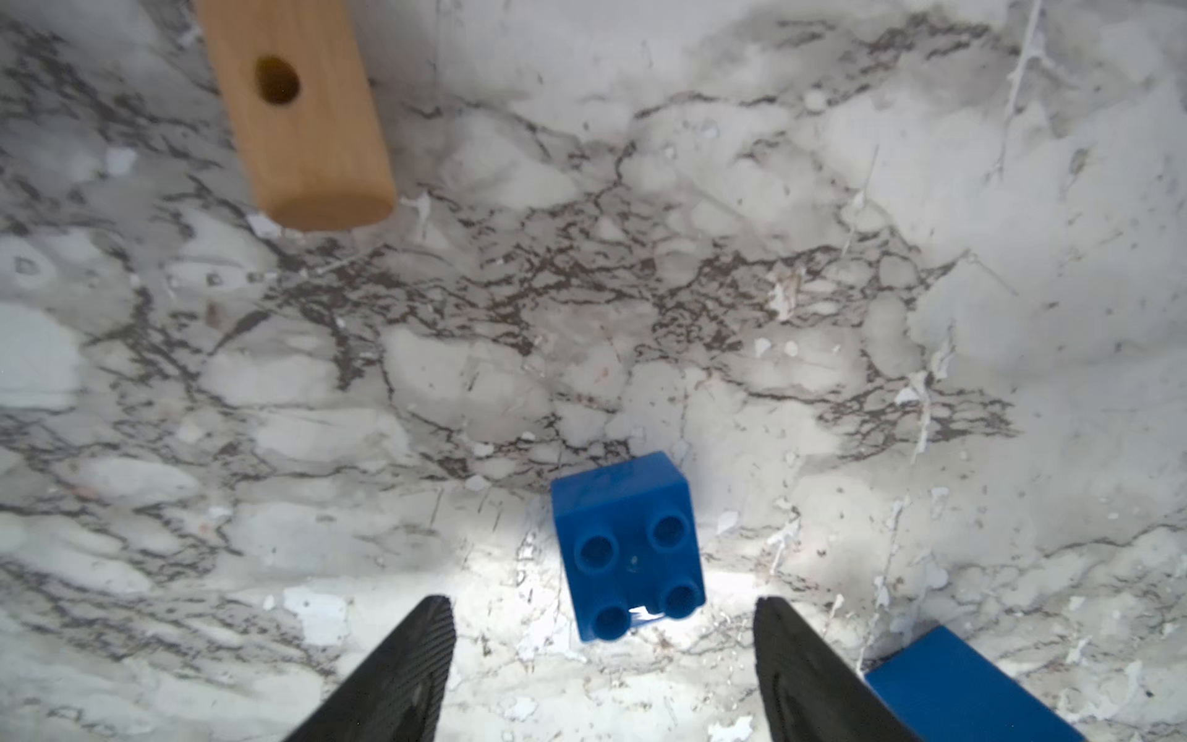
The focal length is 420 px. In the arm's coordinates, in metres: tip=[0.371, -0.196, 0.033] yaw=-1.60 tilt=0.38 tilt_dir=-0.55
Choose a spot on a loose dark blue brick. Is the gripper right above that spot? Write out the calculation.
Loose dark blue brick: at (626, 546)
Where the gripper would land: (599, 613)
Error right in the picture: about 0.006 m
Error up in the picture: about 0.015 m
Picture right, in the arm's axes = (cos(yaw), sin(yaw)) = (cos(-1.60), sin(-1.60)) = (-0.029, -1.000)
Picture up, in the arm's axes = (-sin(yaw), cos(yaw)) = (1.000, -0.029)
Move = error right * picture right + error up * picture up = 0.006 * (-0.029, -1.000) + 0.015 * (1.000, -0.029) = (0.015, -0.006) m
Goal = tip + move = (0.371, -0.196) + (0.015, -0.006) = (0.386, -0.202) m
Length of the move = sqrt(0.015^2 + (-0.006)^2) = 0.016 m
Lined up (within 0.02 m)? 0.016 < 0.02, so yes
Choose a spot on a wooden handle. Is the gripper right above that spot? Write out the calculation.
Wooden handle: at (298, 109)
Where the gripper would land: (599, 613)
Error right in the picture: about -0.050 m
Error up in the picture: about 0.095 m
Picture right, in the arm's axes = (cos(yaw), sin(yaw)) = (cos(-1.60), sin(-1.60)) = (-0.029, -1.000)
Picture up, in the arm's axes = (-sin(yaw), cos(yaw)) = (1.000, -0.029)
Move = error right * picture right + error up * picture up = -0.050 * (-0.029, -1.000) + 0.095 * (1.000, -0.029) = (0.096, 0.047) m
Goal = tip + move = (0.371, -0.196) + (0.096, 0.047) = (0.467, -0.149) m
Length of the move = sqrt(0.096^2 + 0.047^2) = 0.107 m
Lined up (within 0.02 m)? 0.107 >= 0.02, so no
